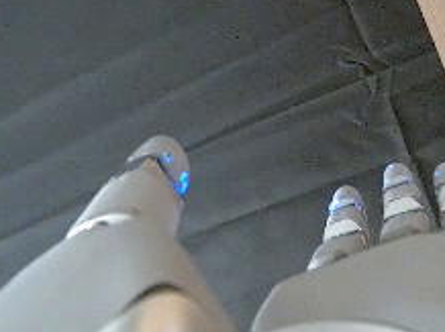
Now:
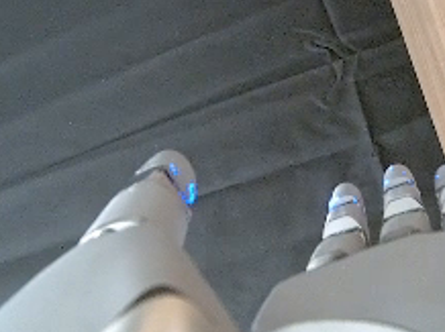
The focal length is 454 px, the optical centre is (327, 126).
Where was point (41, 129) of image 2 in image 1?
[87, 156]
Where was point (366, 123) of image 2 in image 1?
[403, 137]
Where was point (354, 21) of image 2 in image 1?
[386, 36]
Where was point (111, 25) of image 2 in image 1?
[149, 52]
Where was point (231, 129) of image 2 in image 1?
[269, 149]
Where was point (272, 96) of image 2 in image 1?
[308, 115]
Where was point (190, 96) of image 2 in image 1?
[228, 119]
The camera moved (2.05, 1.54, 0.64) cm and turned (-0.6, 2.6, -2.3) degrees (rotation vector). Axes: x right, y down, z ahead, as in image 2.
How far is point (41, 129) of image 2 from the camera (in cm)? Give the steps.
In image 1: (87, 156)
Lens distortion: small
Corrected for the turn = (87, 156) rotated by (0.6, -2.6, 2.3) degrees = (59, 142)
Shift in x = 59 - 41 = 18 px
Pixels from centre = 59 - 327 = -268 px
Depth = (focal length × move right - pixels from centre × move ahead) / shift = (454 × 2.05 - (-268) × 0.64) / 18 = (930.7 - (-171.52)) / 18 = 1102.22 / 18 = 61.2 cm
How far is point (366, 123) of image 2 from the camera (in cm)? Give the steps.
In image 1: (403, 137)
Lens distortion: small
Corrected for the turn = (403, 137) rotated by (0.6, -2.6, 2.3) degrees = (382, 135)
Shift in x = 382 - 366 = 16 px
Pixels from centre = 382 - 327 = 55 px
Depth = (focal length × move right - pixels from centre × move ahead) / shift = (454 × 2.05 - 55 × 0.64) / 16 = (930.7 - 35.2) / 16 = 895.5 / 16 = 56.0 cm
